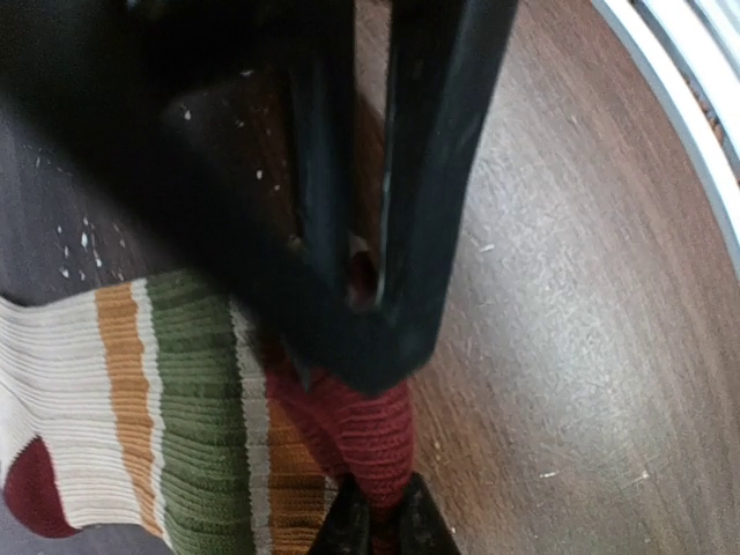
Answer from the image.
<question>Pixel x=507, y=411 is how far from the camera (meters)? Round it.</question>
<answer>0.09</answer>
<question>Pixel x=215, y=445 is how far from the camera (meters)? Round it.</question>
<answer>0.09</answer>
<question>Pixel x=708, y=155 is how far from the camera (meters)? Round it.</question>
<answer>0.09</answer>
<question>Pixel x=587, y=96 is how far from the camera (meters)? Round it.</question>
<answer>0.09</answer>
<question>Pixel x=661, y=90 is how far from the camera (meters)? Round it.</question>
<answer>0.09</answer>
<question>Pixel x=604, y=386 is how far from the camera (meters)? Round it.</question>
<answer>0.09</answer>
